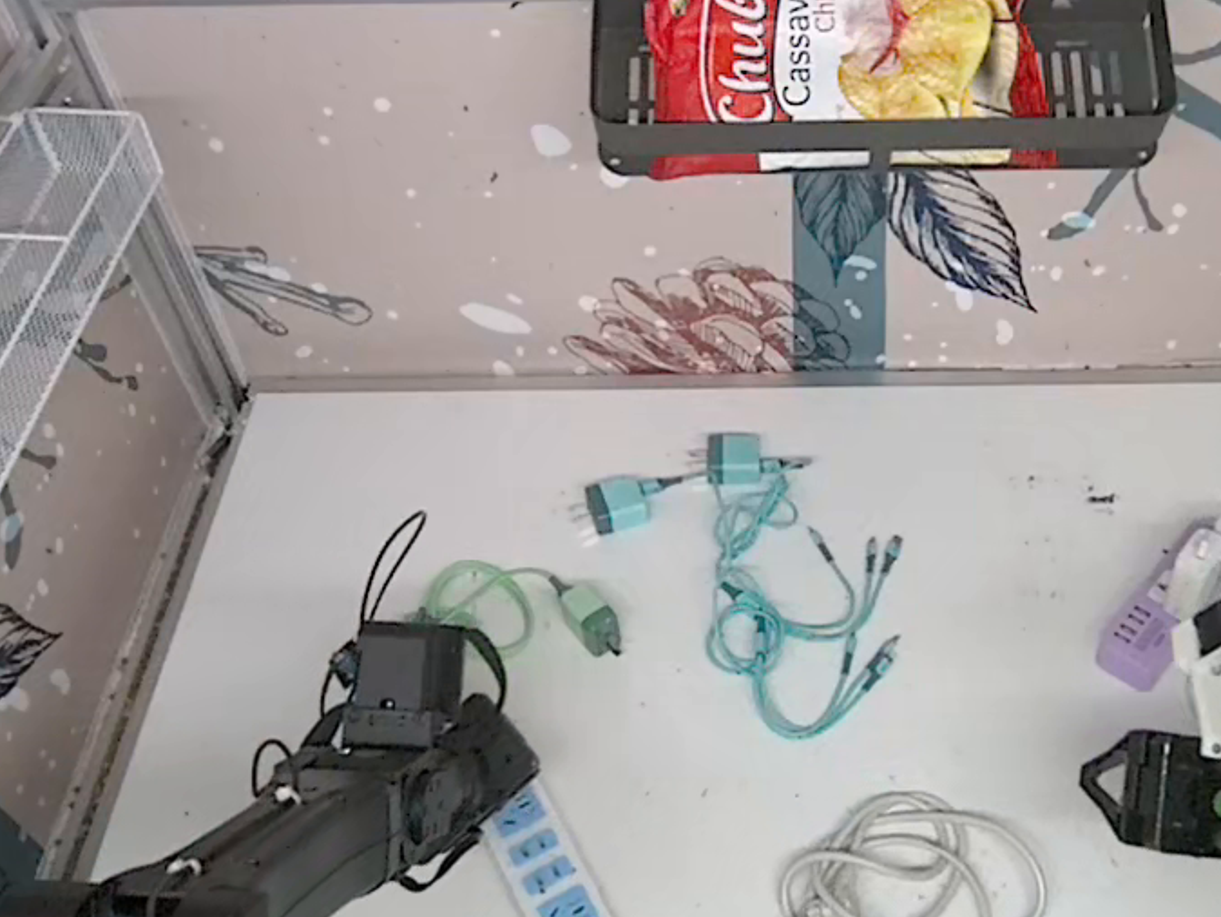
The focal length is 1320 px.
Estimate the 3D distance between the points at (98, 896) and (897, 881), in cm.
55.3
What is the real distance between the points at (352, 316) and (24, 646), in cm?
41.4
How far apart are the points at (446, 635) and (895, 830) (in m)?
0.365
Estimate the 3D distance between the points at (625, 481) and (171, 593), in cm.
41.2
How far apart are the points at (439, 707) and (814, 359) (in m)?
0.623
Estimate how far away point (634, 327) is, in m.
1.254
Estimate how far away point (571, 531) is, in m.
1.131
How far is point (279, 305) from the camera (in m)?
1.230
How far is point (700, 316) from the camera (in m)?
1.254
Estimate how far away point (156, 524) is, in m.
1.196
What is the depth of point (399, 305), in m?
1.232
